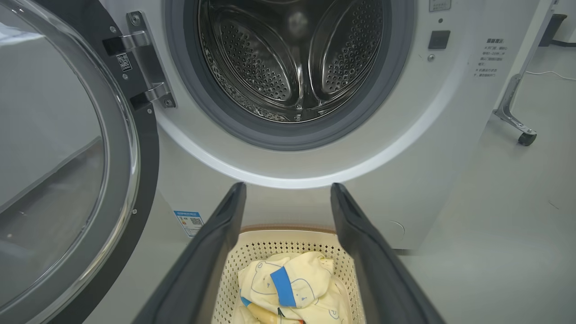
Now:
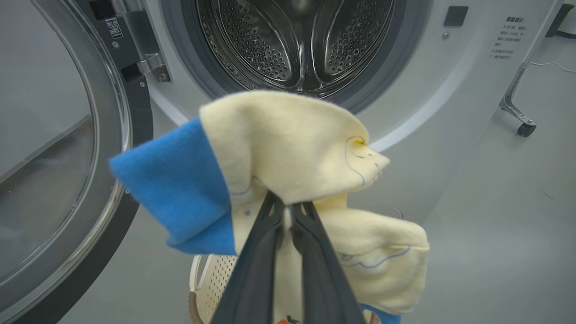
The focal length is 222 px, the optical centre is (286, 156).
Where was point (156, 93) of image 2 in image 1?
[163, 118]
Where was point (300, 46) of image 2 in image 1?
[298, 68]
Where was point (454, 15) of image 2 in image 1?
[438, 38]
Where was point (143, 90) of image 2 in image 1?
[150, 116]
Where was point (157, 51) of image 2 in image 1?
[163, 80]
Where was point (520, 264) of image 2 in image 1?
[527, 277]
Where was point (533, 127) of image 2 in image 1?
[534, 136]
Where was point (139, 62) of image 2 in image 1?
[146, 91]
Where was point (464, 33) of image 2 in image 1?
[448, 55]
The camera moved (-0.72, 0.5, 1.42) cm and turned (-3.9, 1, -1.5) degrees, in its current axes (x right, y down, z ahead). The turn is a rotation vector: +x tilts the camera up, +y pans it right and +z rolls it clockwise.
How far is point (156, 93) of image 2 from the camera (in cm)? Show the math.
Match in image 1: (163, 118)
Lens distortion: small
Corrected for the turn = (163, 118) rotated by (3.9, -1, 1.5) degrees = (157, 98)
Parallax in y = 98 - 93 = 5 px, too small to triangulate
Depth ≈ 35.0 cm
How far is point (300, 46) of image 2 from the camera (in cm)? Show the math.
Match in image 1: (298, 68)
Lens distortion: small
Corrected for the turn = (298, 68) rotated by (3.9, -1, 1.5) degrees = (297, 50)
Parallax in y = 50 - 46 = 4 px, too small to triangulate
Depth ≈ 58.2 cm
